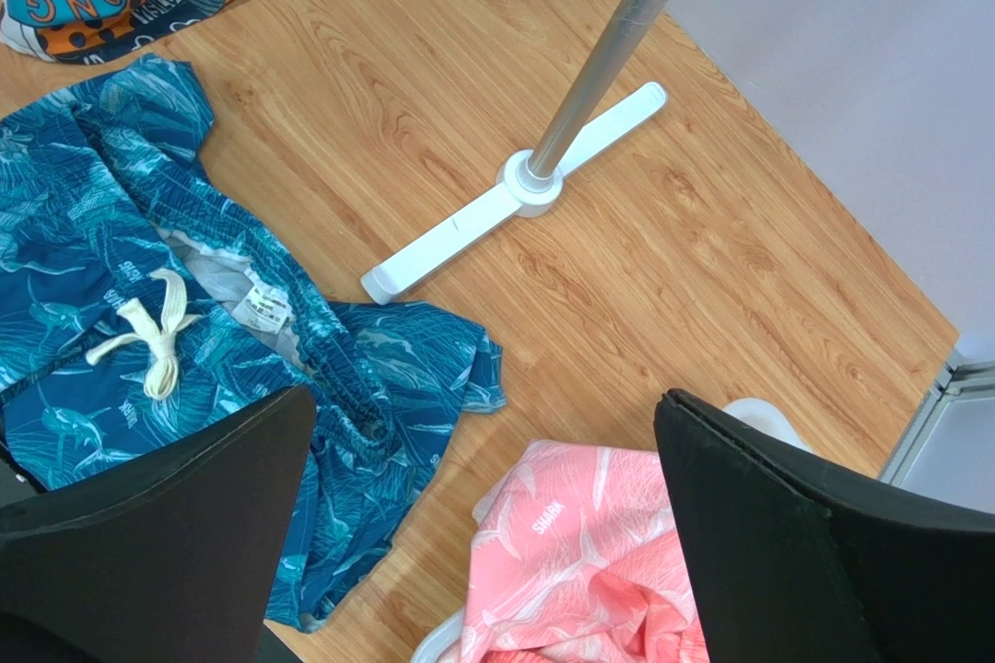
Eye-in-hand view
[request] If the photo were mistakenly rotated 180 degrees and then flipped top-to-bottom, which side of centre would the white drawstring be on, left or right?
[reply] Right.
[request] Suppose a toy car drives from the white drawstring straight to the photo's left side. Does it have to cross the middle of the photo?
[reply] No.
